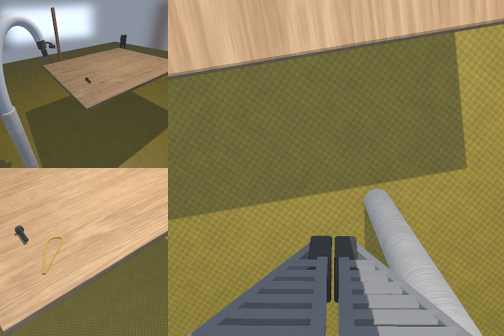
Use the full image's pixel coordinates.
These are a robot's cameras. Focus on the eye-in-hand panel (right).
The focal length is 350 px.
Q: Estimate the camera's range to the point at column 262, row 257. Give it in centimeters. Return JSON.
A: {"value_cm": 125.6}
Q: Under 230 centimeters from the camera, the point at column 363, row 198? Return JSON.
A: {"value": true}
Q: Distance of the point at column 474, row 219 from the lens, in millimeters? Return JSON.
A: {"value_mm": 1263}
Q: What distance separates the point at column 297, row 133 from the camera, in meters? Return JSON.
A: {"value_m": 1.171}
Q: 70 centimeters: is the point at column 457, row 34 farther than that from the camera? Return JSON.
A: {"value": true}
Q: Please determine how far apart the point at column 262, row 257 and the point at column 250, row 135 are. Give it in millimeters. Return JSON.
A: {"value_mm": 430}
